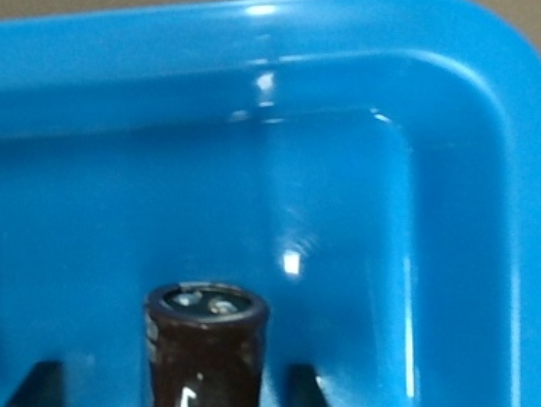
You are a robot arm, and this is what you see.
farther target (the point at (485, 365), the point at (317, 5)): The point at (485, 365).
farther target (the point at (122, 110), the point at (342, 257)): The point at (342, 257).
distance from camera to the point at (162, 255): 14.5 cm.
